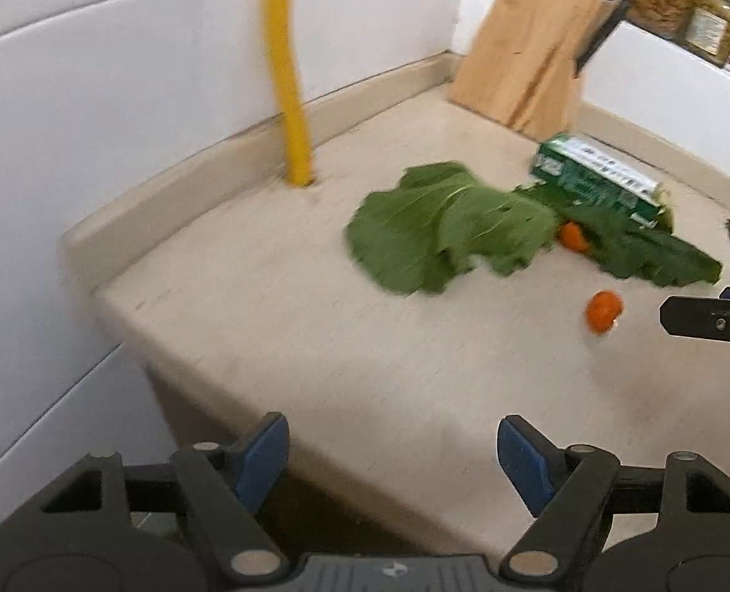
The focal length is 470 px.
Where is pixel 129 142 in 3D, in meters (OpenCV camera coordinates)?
(-0.151, -0.099, 0.264)

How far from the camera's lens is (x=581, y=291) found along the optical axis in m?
0.327

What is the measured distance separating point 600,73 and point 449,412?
52.9 cm

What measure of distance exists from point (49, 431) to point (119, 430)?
83mm

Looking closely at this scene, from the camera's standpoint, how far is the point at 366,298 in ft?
0.967

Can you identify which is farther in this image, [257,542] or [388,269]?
[388,269]

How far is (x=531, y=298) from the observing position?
1.029 ft

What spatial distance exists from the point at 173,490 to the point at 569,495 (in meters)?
0.075

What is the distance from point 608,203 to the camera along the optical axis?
39.9 centimetres

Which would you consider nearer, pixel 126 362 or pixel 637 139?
pixel 126 362

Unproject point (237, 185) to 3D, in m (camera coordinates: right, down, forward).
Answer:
(-0.101, -0.087, 0.356)

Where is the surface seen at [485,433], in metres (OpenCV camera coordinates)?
(0.062, 0.071, 0.234)

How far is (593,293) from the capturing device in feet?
1.073

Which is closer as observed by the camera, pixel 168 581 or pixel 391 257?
pixel 168 581

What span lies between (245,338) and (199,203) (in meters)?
0.126

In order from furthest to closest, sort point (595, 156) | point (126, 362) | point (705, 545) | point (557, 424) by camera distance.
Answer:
point (595, 156), point (126, 362), point (557, 424), point (705, 545)

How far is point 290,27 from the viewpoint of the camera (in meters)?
0.307

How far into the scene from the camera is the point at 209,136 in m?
0.326

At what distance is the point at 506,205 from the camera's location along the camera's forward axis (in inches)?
12.74

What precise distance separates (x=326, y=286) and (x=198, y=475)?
21.8 cm

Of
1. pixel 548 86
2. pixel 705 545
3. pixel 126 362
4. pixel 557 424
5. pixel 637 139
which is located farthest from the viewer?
pixel 637 139

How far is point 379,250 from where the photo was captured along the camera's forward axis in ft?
1.047

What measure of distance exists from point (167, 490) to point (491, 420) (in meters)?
0.192
